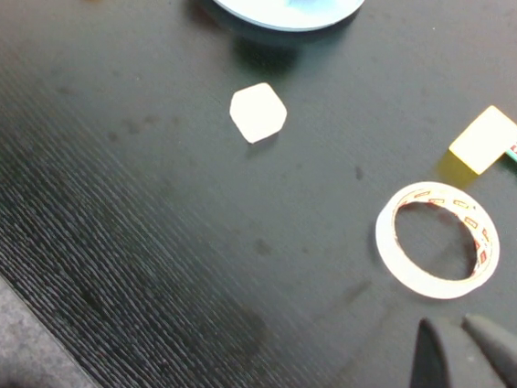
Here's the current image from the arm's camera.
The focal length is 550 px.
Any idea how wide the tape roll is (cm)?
9.1
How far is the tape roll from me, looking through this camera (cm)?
45.0
